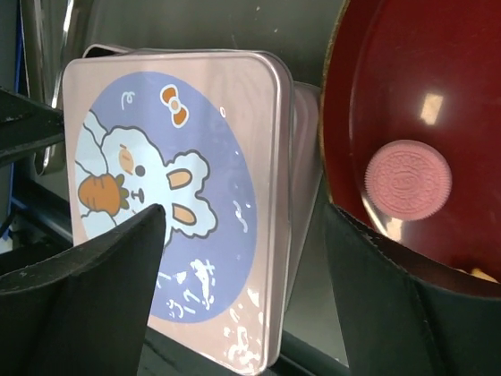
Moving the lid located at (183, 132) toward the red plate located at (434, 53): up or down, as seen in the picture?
up

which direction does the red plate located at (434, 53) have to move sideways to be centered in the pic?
left

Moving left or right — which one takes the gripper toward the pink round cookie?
right

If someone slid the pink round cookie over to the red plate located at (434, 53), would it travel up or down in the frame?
up

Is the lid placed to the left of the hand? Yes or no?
Yes

